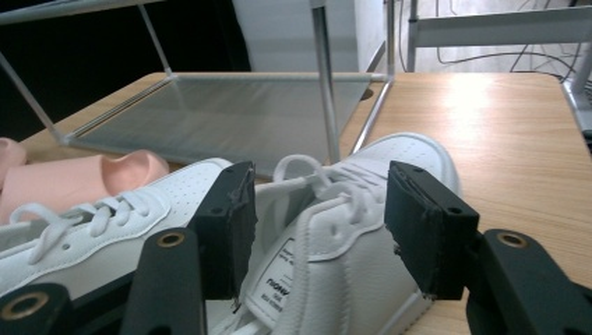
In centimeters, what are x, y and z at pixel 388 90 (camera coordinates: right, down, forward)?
(13.7, -11.2, 44.3)

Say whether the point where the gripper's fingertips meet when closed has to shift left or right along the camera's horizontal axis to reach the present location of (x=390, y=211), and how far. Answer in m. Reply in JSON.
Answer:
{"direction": "right", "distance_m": 0.022}

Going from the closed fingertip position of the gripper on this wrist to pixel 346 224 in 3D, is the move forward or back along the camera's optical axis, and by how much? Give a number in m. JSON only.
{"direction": "forward", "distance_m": 0.027}

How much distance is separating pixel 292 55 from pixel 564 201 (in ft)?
5.915

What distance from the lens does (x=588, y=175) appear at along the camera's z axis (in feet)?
0.846

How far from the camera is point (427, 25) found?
4.941 ft

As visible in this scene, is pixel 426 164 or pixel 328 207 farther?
pixel 426 164

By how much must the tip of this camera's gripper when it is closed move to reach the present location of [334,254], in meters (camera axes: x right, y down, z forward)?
(0.007, 0.030, 0.014)

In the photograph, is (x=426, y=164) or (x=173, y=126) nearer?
(x=426, y=164)

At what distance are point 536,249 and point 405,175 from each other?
0.122 feet

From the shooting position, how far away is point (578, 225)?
223 millimetres

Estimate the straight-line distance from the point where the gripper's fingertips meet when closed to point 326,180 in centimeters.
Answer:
6.1

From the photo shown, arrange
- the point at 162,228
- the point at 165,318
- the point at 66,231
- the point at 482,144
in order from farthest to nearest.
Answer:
1. the point at 482,144
2. the point at 162,228
3. the point at 66,231
4. the point at 165,318

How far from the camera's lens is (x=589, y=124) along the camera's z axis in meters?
1.200

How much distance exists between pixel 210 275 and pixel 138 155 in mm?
311

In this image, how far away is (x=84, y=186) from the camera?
28.6 centimetres

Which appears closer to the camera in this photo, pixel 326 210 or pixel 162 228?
pixel 326 210

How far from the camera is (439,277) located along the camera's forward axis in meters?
0.074

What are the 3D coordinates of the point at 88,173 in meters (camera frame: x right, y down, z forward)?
(-0.203, 0.007, 0.297)

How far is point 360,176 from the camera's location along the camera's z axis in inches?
7.55

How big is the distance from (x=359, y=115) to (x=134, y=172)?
0.921 feet

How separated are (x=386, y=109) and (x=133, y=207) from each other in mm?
319

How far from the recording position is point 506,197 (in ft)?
0.834

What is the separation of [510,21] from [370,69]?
81.9cm

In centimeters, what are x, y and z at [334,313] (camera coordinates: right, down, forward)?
(1.6, 5.9, 12.2)

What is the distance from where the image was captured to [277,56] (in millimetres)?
1919

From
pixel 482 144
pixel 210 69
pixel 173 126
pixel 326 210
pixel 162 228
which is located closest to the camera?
pixel 326 210
